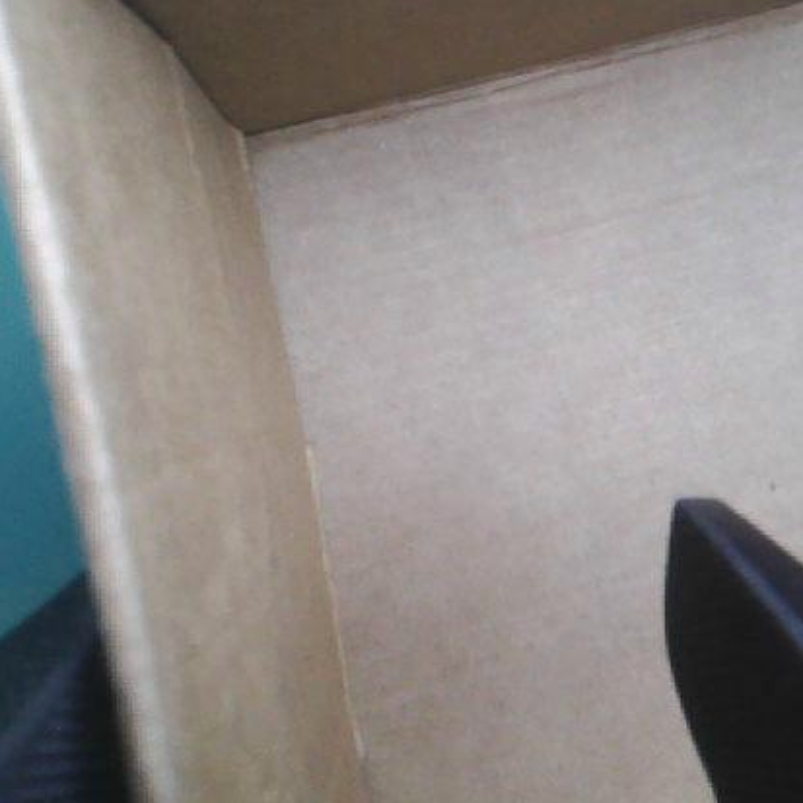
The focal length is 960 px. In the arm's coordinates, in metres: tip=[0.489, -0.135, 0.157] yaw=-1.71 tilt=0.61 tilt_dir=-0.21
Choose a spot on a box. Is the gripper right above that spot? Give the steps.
Box: pixel (461, 234)
Spot straight below the gripper: (420, 568)
Offset right in the image ≈ 0.009 m
Offset up in the image ≈ 0.064 m
Image right, in the arm's axes = (cos(yaw), sin(yaw)) = (cos(-1.71), sin(-1.71)) = (-0.139, -0.990)
Image up, in the arm's axes = (-sin(yaw), cos(yaw)) = (0.990, -0.139)
Move = offset right · image right + offset up · image up = 0.009 · (-0.139, -0.990) + 0.064 · (0.990, -0.139) = (0.062, -0.018) m
Target = tip + move = (0.489, -0.135) + (0.062, -0.018) = (0.551, -0.153) m
Distance to move = √(0.062² + (-0.018)²) = 0.065 m
Lined up (within 0.02 m)? 0.065 ≥ 0.02, so no
